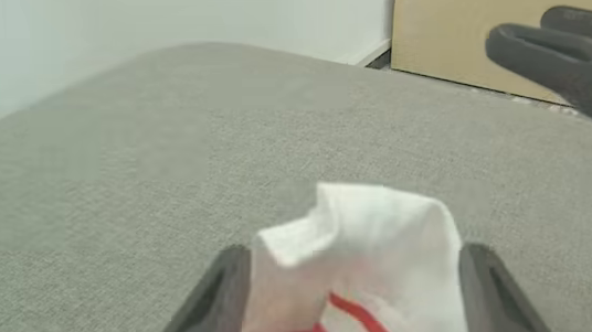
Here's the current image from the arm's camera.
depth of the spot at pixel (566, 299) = 234mm
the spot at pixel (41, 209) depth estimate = 294mm
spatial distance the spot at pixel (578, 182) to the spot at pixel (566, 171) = 15mm
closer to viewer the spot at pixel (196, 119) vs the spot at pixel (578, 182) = The spot at pixel (578, 182)
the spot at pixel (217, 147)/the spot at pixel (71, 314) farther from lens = The spot at pixel (217, 147)
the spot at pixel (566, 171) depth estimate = 350mm
